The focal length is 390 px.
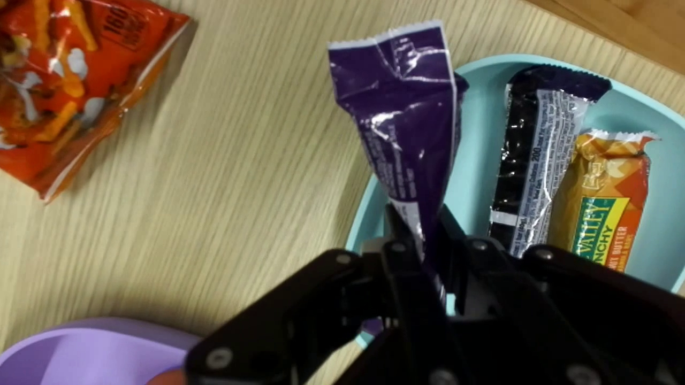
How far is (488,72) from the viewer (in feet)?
0.674

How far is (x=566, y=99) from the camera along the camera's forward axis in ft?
0.648

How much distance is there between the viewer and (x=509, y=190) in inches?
8.21

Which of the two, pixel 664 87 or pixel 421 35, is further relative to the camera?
pixel 664 87

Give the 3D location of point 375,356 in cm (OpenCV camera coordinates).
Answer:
(0.7, 3.6, 8.7)

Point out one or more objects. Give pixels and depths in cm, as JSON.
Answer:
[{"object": "plate", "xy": [477, 139], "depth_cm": 22.4}, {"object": "purple-wrapped bar", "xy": [404, 112], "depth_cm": 12.8}]

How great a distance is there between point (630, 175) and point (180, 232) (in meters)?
0.250

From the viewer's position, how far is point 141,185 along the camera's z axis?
0.727ft

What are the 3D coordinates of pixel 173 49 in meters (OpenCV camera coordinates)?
(-0.089, -0.075, 0.204)

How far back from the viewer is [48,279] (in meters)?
0.232

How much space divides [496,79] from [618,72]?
0.070 metres

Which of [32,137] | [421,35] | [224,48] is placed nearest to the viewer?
[421,35]

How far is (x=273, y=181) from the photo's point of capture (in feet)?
0.743

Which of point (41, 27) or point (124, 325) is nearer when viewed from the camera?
point (41, 27)

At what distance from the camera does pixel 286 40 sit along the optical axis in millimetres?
206

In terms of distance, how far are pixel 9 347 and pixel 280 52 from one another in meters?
0.223

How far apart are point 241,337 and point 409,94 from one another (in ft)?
0.287

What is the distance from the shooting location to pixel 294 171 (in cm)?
22.6
